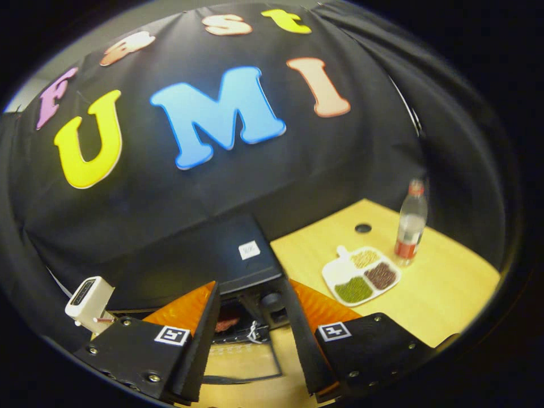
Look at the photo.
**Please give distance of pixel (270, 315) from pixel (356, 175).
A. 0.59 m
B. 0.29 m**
A

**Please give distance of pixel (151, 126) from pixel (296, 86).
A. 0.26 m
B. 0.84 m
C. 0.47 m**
C

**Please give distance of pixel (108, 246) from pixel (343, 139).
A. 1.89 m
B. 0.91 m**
B

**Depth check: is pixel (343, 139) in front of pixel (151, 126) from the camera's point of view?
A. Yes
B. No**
B

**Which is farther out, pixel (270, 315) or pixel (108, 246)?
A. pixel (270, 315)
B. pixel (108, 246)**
B

